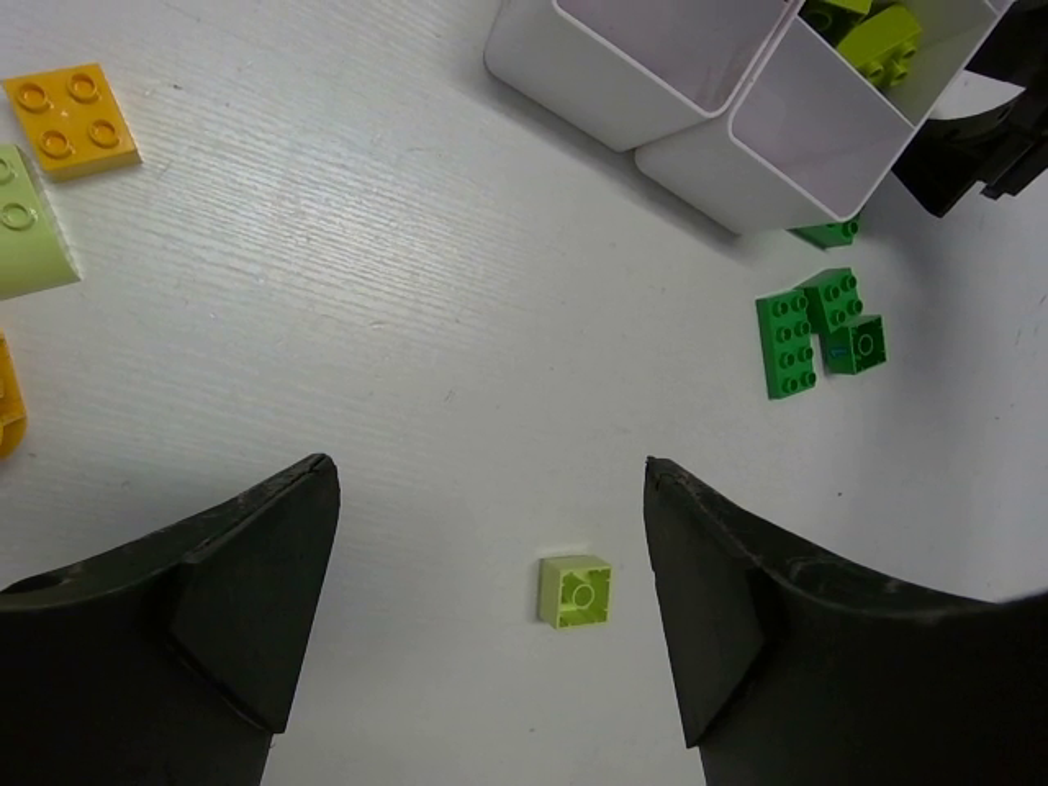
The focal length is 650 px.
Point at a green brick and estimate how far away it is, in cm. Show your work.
Position in the image: (783, 323)
Edge pixels: (780, 295), (793, 394)
Apparent size = √((793 − 780)² + (394 − 295)²) = 100 px
Actual size ≈ 6.3 cm
Distance = focal length × actual size ÷ apparent size = 650 × 6.3 ÷ 100 = 41.0 cm
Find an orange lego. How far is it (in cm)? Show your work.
Position in the image: (67, 110)
Edge pixels: (31, 140), (115, 102)
Apparent size = √((115 − 31)² + (140 − 102)²) = 92 px
Actual size ≈ 3.1 cm
Distance = focal length × actual size ÷ apparent size = 650 × 3.1 ÷ 92 = 21.9 cm
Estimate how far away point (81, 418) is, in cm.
25.3
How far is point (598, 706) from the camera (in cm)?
37.1
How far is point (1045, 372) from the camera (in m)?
0.536
